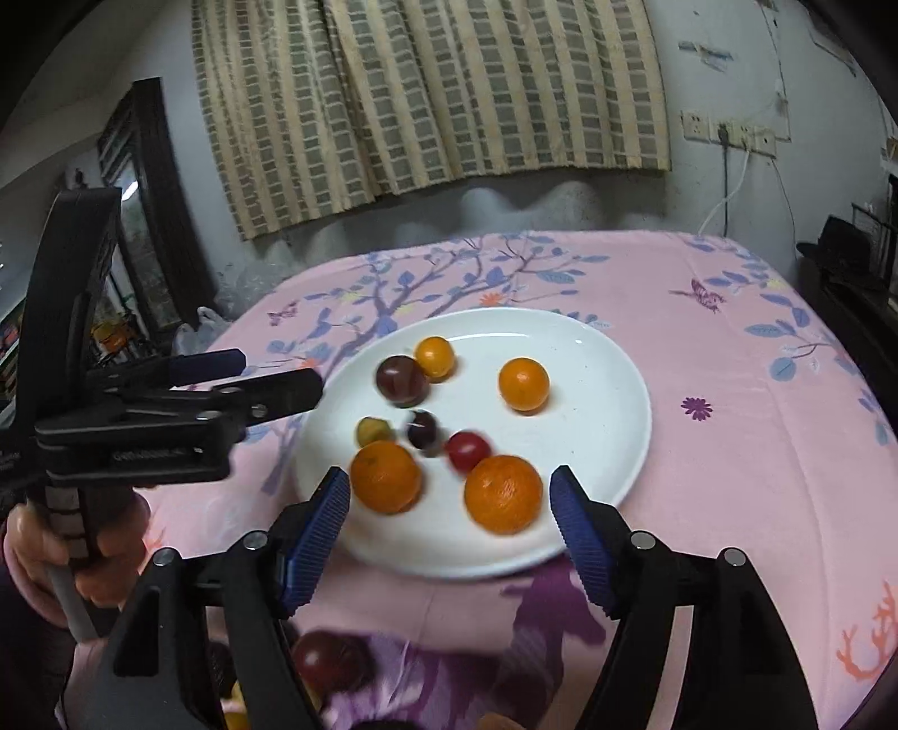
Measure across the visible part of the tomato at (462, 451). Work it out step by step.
Real size ≈ 2.5 cm
Endpoints: (450, 461), (482, 437)
Size in pixels = √((482 − 450)² + (461 − 437)²) = 40 px
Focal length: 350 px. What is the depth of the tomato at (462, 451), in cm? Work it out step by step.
Depth = focal length × real size / size in pixels = 350 × 2.5 / 40 = 21.9 cm
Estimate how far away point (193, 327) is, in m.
1.120
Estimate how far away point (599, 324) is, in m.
0.324
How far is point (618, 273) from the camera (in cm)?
39.5
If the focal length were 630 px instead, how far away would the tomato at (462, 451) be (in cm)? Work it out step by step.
Depth = focal length × real size / size in pixels = 630 × 2.5 / 40 = 39.4 cm
